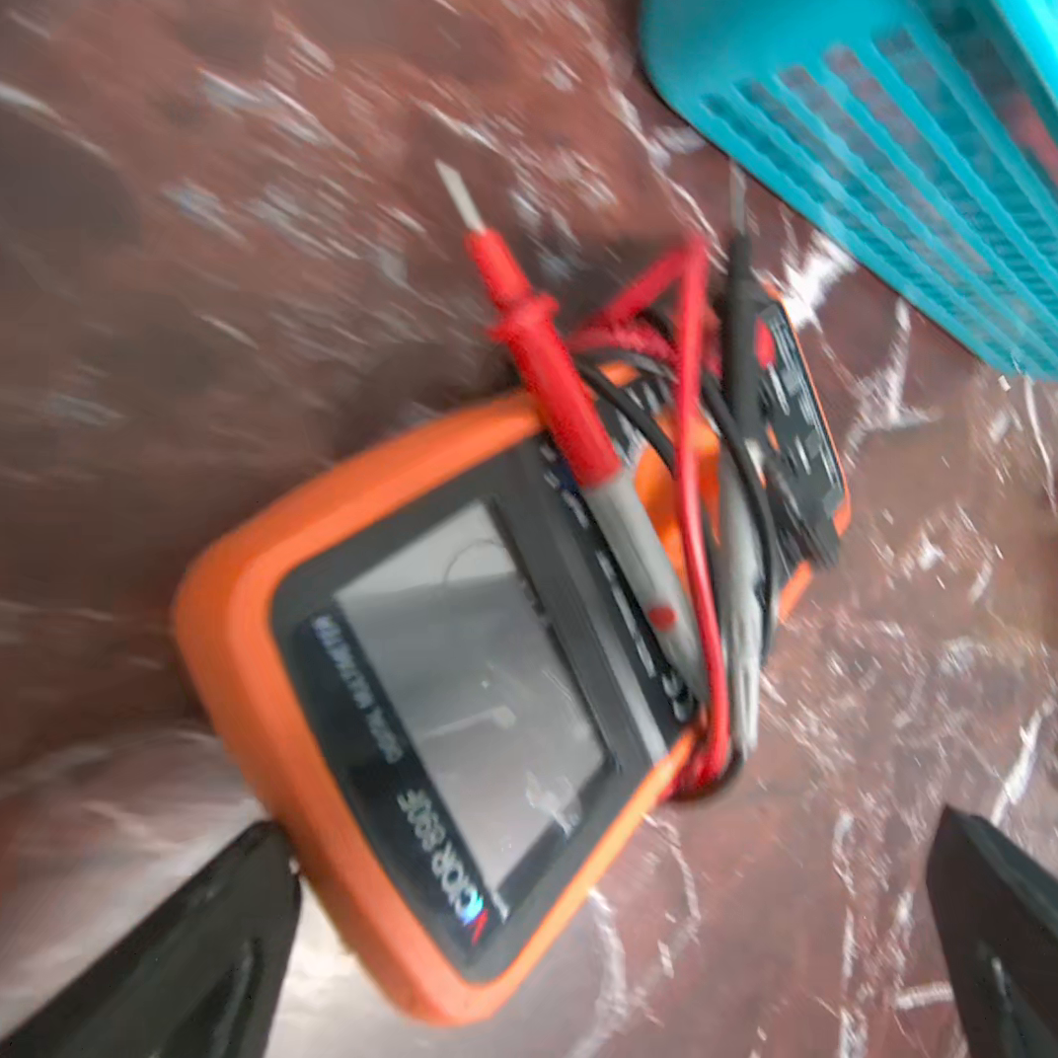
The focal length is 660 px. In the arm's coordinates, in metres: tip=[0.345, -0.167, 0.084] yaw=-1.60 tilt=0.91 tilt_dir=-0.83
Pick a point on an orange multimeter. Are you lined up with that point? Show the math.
Orange multimeter: at (450, 701)
Going straight down, the gripper lands at: (529, 803)
Gap right in the picture ≈ -0.014 m
Gap up in the picture ≈ 0.018 m
Picture right, in the arm's axes = (cos(yaw), sin(yaw)) = (cos(-1.60), sin(-1.60)) = (-0.029, -1.000)
Picture up, in the arm's axes = (-sin(yaw), cos(yaw)) = (1.000, -0.029)
Move = gap right · picture right + gap up · picture up = -0.014 · (-0.029, -1.000) + 0.018 · (1.000, -0.029) = (0.018, 0.013) m
Target = tip + move = (0.345, -0.167) + (0.018, 0.013) = (0.363, -0.154) m
Length of the move = √(0.018² + 0.013²) = 0.022 m
Lined up (within 0.02 m)? 0.022 ≥ 0.02, so no
